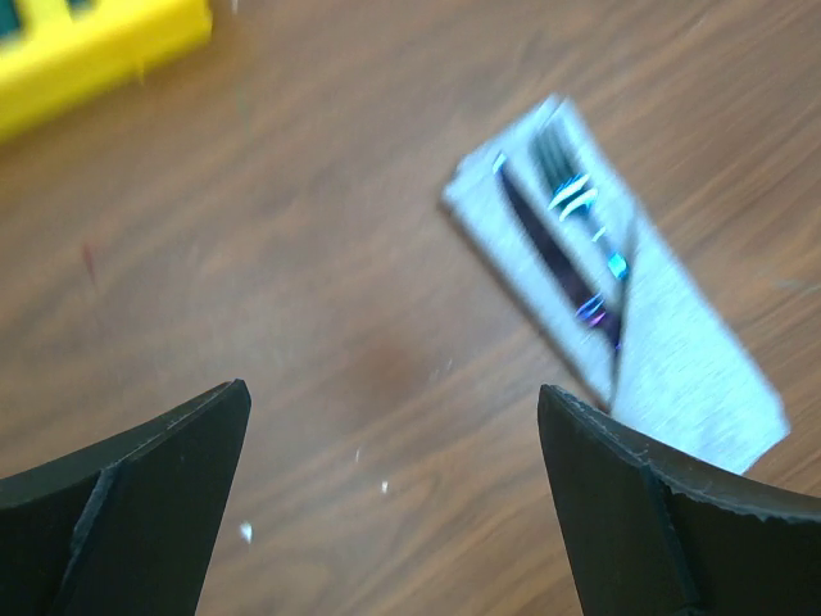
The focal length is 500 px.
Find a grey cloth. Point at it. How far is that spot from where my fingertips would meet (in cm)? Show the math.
Where the fingertips would meet: pixel (391, 394), depth ≈ 14.8 cm
Grey cloth: pixel (683, 384), depth ≈ 29.3 cm
Forward = object depth − fingertip depth = 29.3 − 14.8 = 14.5 cm
Right of the fingertips ≈ 16.4 cm
Down from the fingertips ≈ 1.8 cm
Total distance = √(forward² + right² + down²) = √(14.5² + 16.4² + 1.8²) = 22.0 cm
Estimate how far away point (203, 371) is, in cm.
29.6
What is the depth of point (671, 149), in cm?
31.8
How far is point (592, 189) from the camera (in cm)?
29.7
